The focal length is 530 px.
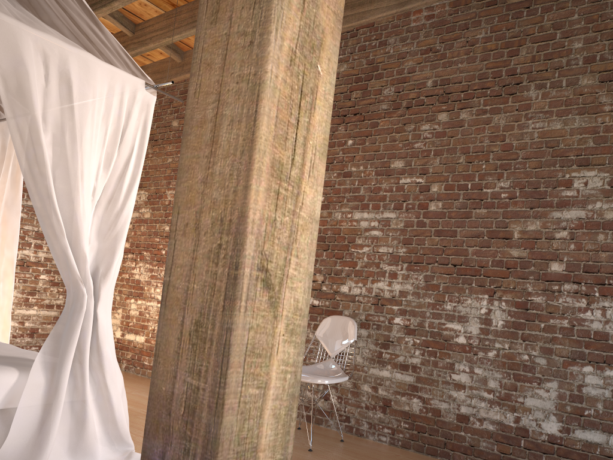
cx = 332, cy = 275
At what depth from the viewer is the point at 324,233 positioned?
14.4 feet

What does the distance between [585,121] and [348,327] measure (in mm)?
2109

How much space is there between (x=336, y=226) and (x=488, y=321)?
4.81 ft

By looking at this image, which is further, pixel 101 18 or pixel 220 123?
pixel 101 18

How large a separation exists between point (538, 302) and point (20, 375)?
9.78 feet

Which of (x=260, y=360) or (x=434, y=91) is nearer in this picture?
(x=260, y=360)

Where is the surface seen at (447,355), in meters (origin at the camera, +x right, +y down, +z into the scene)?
(0.80, 0.56, 3.68)

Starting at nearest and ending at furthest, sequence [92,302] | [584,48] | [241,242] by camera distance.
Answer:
[241,242] < [92,302] < [584,48]

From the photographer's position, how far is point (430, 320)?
3.78 meters

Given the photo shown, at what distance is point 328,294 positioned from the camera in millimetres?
4294

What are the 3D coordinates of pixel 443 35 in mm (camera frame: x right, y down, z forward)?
(825, -1803, 3957)

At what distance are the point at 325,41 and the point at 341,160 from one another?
293 cm

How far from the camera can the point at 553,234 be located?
11.0ft

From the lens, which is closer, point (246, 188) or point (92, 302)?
point (246, 188)

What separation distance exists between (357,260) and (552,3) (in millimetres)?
2208

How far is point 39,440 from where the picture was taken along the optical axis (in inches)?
97.7

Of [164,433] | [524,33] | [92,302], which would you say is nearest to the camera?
[164,433]

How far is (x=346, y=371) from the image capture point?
13.6 ft

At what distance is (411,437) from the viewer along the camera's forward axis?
12.4 feet

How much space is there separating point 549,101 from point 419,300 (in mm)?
1585

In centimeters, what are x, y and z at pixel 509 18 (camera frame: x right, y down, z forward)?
(123, -179, 368)

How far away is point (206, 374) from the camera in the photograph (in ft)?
4.18

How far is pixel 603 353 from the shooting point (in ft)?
10.3
